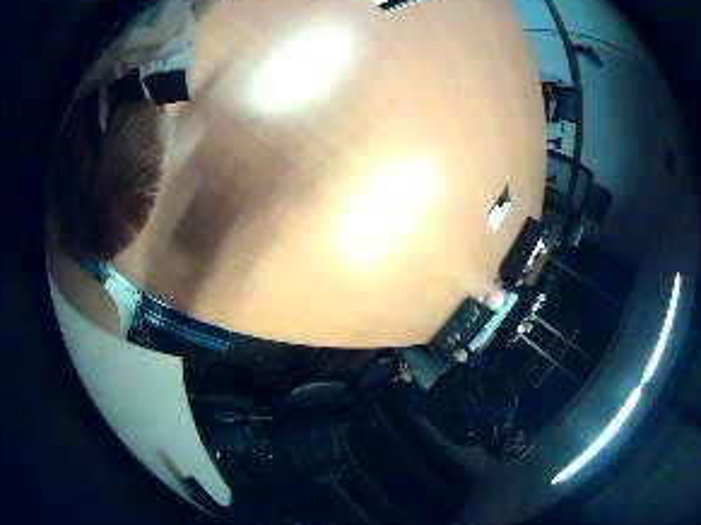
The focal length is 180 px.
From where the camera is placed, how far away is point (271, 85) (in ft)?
0.48

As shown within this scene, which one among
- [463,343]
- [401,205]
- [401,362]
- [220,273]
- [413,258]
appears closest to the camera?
[220,273]

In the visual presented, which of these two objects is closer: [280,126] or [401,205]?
[280,126]

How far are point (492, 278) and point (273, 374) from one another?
2.05m

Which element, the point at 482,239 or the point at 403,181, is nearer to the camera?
the point at 403,181

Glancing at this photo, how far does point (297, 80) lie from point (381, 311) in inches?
21.44

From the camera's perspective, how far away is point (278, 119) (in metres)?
0.18

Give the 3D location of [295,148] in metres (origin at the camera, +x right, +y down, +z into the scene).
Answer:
(-0.079, -0.149, 0.208)

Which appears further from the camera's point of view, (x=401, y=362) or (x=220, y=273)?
(x=401, y=362)

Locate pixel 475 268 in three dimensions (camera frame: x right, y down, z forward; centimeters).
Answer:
(54.5, 4.6, 69.1)

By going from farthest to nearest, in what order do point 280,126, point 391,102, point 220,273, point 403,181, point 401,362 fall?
point 401,362 → point 403,181 → point 220,273 → point 391,102 → point 280,126

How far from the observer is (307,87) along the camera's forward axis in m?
0.16

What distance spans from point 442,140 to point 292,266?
376 millimetres

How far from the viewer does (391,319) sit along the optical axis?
1.875 feet

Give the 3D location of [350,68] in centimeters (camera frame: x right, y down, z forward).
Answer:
(-0.9, -26.2, 16.0)

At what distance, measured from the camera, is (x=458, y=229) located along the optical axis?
0.47 metres

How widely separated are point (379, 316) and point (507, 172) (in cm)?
65.4

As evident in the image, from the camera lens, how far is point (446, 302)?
0.73 metres

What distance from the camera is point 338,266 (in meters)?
0.36

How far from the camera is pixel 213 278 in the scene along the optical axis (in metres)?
0.27

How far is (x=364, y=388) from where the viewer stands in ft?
5.62

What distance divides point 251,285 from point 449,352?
0.96m

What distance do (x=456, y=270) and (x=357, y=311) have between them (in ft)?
1.31
